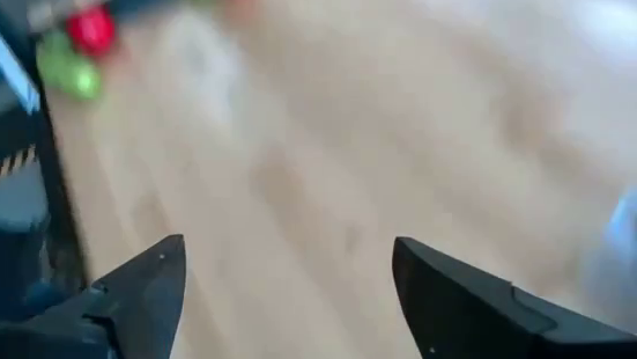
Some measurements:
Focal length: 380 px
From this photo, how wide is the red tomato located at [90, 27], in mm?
Approx. 66 millimetres
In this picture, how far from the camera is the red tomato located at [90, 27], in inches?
Approx. 22.3 inches
